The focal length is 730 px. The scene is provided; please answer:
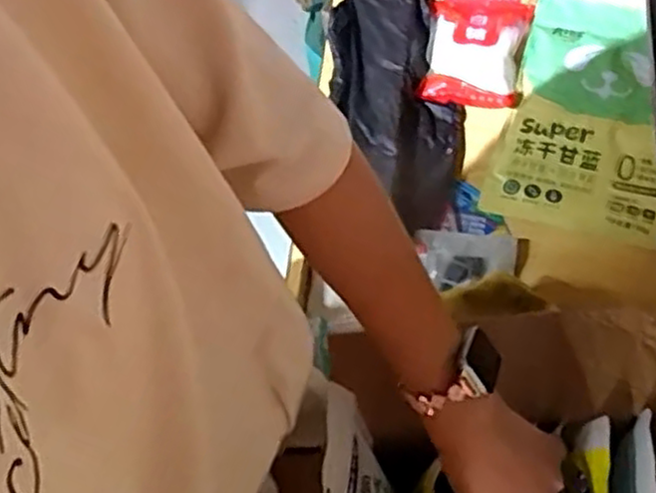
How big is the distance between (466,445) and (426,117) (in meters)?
0.534

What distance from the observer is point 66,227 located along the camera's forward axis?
267 mm

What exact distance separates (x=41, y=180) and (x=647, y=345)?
17.76 inches

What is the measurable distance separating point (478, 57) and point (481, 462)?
1.954 ft

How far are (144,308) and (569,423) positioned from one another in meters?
0.361

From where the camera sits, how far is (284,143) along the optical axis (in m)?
0.380

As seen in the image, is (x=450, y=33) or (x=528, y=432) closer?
(x=528, y=432)

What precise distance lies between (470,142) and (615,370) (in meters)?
0.430

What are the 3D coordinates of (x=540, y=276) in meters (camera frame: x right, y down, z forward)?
(0.247, 0.033, 0.826)

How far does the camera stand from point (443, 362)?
45.2cm

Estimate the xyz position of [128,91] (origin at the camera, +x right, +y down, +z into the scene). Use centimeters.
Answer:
(-7.9, -6.3, 29.6)

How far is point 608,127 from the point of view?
0.854 metres

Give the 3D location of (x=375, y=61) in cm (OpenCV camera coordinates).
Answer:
(6.3, -23.8, 92.0)

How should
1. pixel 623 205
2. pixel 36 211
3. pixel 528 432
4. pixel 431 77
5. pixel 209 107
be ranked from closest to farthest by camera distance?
pixel 36 211, pixel 209 107, pixel 528 432, pixel 623 205, pixel 431 77

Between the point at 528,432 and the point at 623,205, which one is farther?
the point at 623,205

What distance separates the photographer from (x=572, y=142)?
0.864 metres

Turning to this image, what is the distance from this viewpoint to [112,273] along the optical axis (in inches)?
11.41

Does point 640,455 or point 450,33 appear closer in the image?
point 640,455

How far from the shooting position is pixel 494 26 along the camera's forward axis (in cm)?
94.9

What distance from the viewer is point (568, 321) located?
1.824 ft

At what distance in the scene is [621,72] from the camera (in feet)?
2.917

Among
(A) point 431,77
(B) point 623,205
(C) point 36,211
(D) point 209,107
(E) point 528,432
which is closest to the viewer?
(C) point 36,211

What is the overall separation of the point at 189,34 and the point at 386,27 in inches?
25.90
